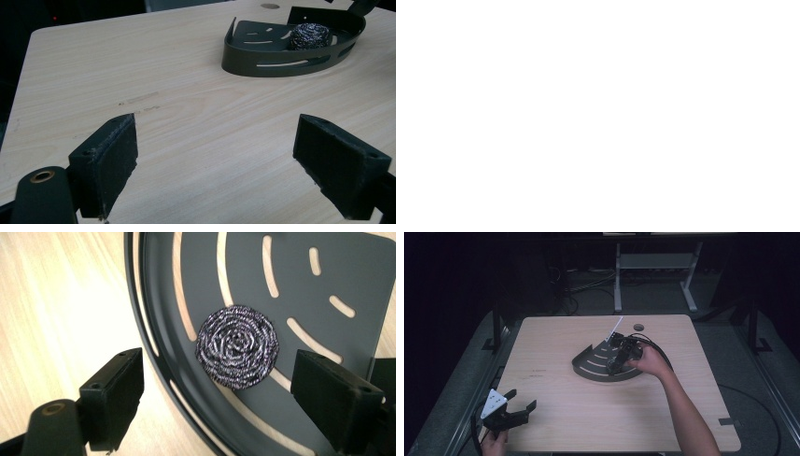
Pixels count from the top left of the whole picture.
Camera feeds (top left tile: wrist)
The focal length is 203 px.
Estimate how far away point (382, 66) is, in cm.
31.4
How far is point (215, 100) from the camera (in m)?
0.257
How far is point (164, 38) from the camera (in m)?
0.384
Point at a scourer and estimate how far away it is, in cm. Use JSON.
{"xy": [310, 36], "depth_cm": 31.5}
